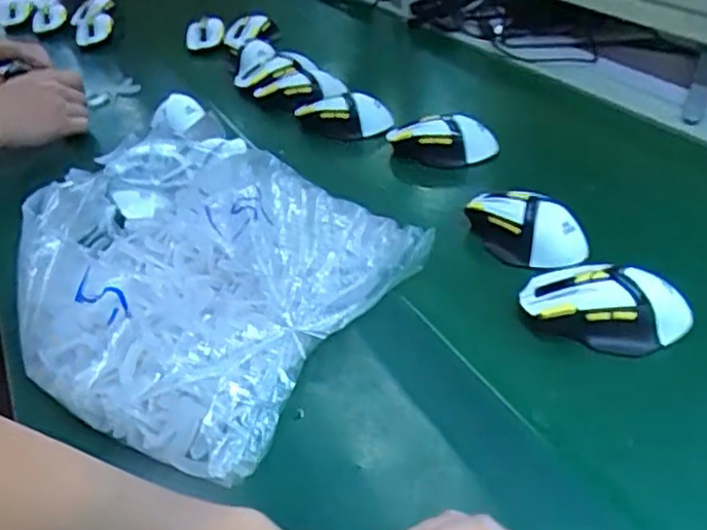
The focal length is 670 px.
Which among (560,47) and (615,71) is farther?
(560,47)

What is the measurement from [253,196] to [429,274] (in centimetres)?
17.5

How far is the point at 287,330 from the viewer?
0.505 metres

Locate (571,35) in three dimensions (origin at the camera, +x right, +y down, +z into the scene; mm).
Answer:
(324, -341, 992)

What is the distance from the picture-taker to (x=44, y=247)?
0.571 m

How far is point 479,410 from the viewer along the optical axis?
47.0 centimetres

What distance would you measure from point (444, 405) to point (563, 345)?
0.336 feet

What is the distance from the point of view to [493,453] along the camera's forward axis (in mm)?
442

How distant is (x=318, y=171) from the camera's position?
887 mm

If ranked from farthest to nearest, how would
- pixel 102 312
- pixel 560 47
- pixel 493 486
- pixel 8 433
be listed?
pixel 560 47, pixel 102 312, pixel 493 486, pixel 8 433

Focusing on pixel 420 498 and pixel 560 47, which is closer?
pixel 420 498

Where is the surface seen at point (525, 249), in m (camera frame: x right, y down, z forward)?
(0.151, -0.014, 0.588)

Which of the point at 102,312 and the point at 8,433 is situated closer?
the point at 8,433

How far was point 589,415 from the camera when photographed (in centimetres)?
44.8

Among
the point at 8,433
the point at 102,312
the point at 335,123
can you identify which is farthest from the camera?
the point at 335,123

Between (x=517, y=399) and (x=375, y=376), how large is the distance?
0.344 feet

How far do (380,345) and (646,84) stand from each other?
55.3 centimetres

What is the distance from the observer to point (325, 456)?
0.459m

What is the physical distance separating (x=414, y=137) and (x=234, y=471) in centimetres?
46.7

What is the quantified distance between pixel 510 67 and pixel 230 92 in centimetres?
43.9

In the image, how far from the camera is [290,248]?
0.585 meters

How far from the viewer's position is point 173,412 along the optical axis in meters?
0.467

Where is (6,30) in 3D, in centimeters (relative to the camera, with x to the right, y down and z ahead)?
(-77.4, -52.5, 152.6)
